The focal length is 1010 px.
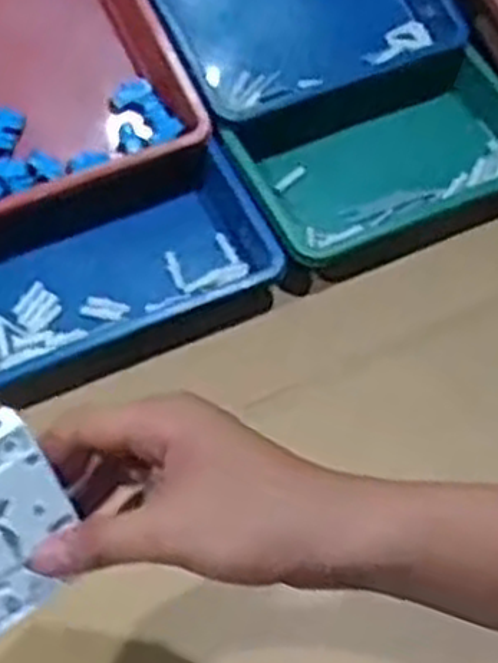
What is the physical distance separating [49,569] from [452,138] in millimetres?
529

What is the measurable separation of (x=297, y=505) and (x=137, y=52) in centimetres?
47.1

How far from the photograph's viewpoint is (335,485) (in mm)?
430

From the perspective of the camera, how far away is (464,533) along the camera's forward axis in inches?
16.16

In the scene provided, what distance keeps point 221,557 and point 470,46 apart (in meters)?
0.56

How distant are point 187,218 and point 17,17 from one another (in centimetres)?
21.5

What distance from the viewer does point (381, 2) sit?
843mm

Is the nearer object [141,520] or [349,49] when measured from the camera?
[141,520]

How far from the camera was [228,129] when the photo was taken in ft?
2.49

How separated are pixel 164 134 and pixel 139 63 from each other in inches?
2.38

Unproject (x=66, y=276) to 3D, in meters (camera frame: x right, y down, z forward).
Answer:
(-0.130, -0.040, 0.714)

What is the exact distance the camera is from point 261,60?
81.4 cm

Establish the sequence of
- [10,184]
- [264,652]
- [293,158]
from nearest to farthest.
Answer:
[264,652]
[10,184]
[293,158]

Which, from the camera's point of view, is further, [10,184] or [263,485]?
[10,184]

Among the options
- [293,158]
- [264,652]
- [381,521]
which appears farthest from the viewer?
[293,158]

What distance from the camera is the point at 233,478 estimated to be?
422 millimetres

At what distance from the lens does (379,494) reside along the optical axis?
42.6 centimetres

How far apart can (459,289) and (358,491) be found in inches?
13.59

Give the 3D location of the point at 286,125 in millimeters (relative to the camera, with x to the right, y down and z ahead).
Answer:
(30, -167, 818)

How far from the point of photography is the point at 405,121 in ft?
2.70

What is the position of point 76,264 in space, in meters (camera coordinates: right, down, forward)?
(-0.124, -0.048, 0.720)

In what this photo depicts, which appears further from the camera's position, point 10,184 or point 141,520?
point 10,184

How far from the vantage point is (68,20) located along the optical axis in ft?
2.58
